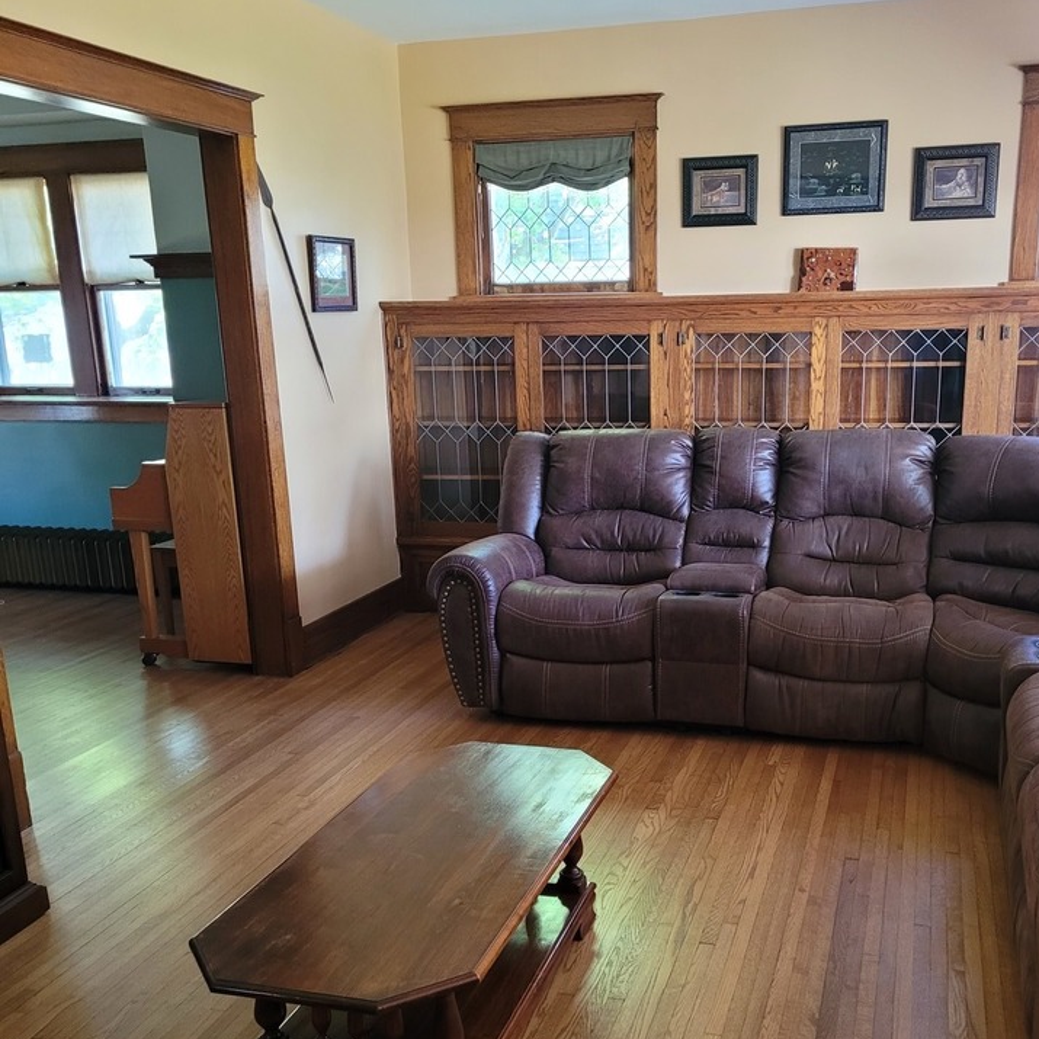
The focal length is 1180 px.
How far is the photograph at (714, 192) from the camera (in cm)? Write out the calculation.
Edges: (682, 192), (757, 192)
Physical size: about 34.7 cm
Apparent size = 757 - 682 = 75 px
Depth = focal length * physical size / apparent size = 1180 * 34.7 / 75 = 545.9 cm
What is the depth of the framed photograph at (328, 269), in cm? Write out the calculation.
Edges: (330, 236), (333, 313)
Physical size: about 33.5 cm
Apparent size = sqrt((333 - 330)^2 + (313 - 236)^2) = 77 px
Depth = focal length * physical size / apparent size = 1180 * 33.5 / 77 = 513.4 cm
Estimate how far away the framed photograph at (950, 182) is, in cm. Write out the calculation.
Edges: (912, 182), (998, 182)
Physical size: about 37.4 cm
Apparent size = 998 - 912 = 86 px
Depth = focal length * physical size / apparent size = 1180 * 37.4 / 86 = 513.2 cm
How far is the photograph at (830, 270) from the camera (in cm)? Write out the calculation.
Edges: (796, 270), (857, 270)
Physical size: about 27.5 cm
Apparent size = 857 - 796 = 61 px
Depth = focal length * physical size / apparent size = 1180 * 27.5 / 61 = 532.0 cm
